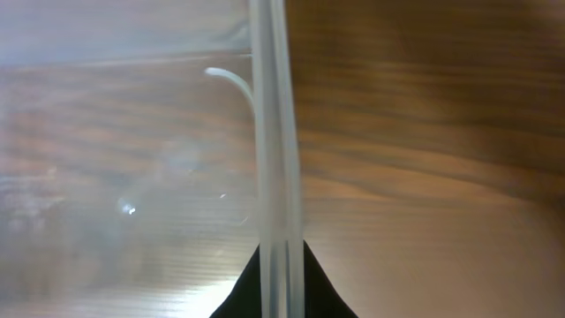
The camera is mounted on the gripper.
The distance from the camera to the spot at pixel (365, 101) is 0.184 m.
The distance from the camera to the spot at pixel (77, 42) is 0.181 m.
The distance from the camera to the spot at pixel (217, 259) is 0.187 m.
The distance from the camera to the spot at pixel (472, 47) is 0.183 m.
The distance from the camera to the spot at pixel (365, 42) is 0.183 m.
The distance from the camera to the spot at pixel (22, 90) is 0.182 m.
